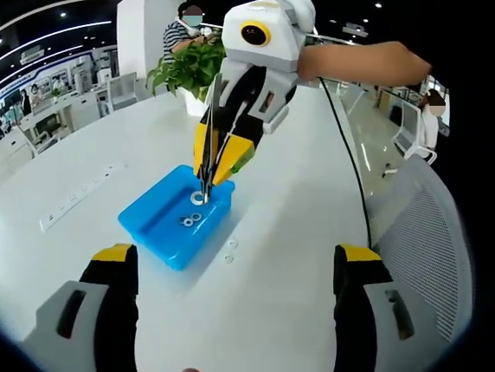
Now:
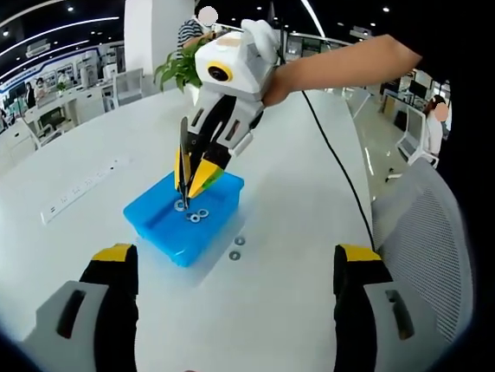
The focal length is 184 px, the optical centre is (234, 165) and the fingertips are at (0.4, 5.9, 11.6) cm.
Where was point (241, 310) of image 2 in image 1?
[236, 311]
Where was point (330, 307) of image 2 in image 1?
[325, 307]
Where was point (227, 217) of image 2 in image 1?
[219, 220]
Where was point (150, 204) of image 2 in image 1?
[144, 209]
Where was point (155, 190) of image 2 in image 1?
[149, 194]
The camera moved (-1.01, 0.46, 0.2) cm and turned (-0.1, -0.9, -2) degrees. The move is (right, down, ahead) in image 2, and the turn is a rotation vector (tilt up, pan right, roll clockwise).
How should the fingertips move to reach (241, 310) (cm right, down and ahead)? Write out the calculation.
Same point in image 1: (236, 311)
Lens distortion: too large to triangulate
Estimated depth: about 17.2 cm
Right of the camera: about 0.9 cm
Down from the camera: about 17.5 cm
Offset = (right, down, depth) - fingertips = (0.9, 17.5, 17.2) - (0.4, 5.9, 11.6) = (0.5, 11.6, 5.6) cm
Between the fingers? no
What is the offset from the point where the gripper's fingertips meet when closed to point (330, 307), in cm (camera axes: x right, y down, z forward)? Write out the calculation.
Same point in image 1: (325, 307)
Lens distortion: too large to triangulate
Estimated depth: about 16.2 cm
Right of the camera: about 12.6 cm
Down from the camera: about 18.7 cm
Offset = (right, down, depth) - fingertips = (12.6, 18.7, 16.2) - (0.4, 5.9, 11.6) = (12.2, 12.8, 4.6) cm
Between the fingers? no
